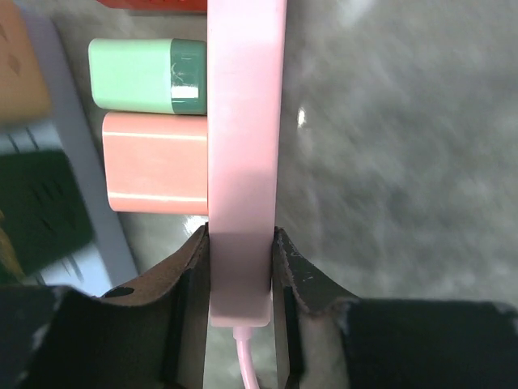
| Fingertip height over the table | 0.03 metres |
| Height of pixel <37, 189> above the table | 0.05 metres |
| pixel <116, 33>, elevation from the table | 0.00 metres |
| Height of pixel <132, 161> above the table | 0.05 metres |
